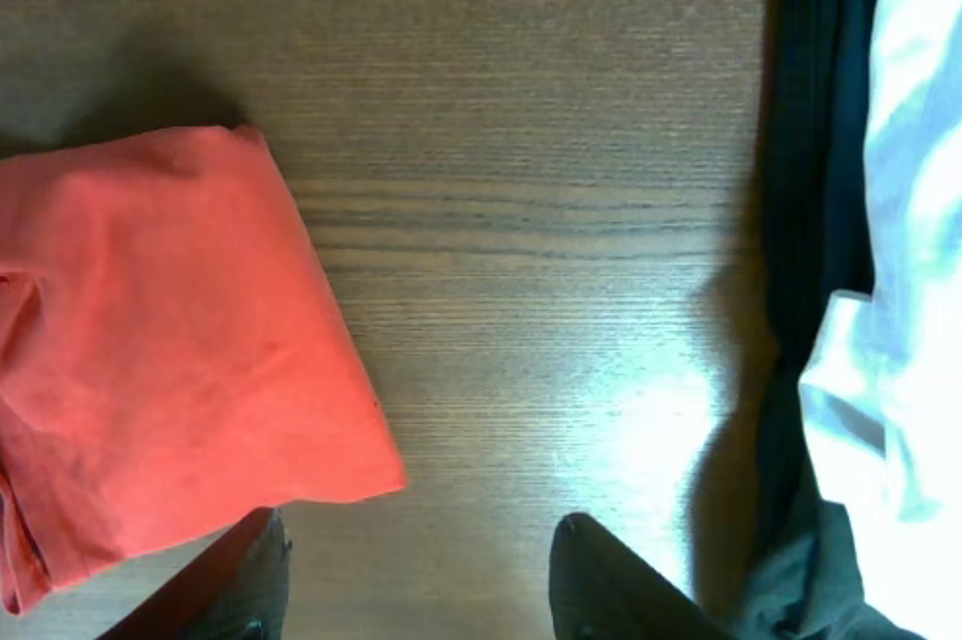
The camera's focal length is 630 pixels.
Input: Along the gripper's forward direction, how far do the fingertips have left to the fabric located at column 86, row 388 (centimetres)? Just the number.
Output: 10.8
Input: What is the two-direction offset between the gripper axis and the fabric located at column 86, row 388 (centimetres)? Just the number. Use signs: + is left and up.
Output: [11.1, -4.0]
